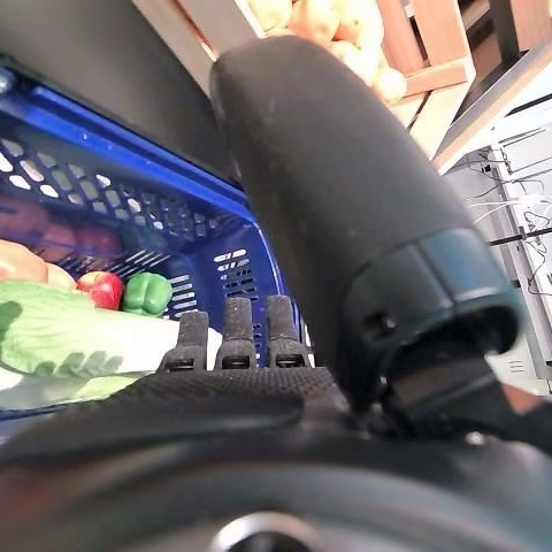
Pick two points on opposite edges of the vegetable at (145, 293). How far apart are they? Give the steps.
Physical size ≈ 6.7 cm
Edge pixels: (126, 290), (170, 298)
Apparent size = √((170 − 126)² + (298 − 290)²) = 45 px
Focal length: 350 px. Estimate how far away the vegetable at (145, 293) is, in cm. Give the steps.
Distance = focal length × physical size / apparent size = 350 × 6.7 / 45 = 52.1 cm
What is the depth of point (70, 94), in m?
0.30
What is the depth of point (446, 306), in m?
0.05
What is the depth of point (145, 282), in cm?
54.5
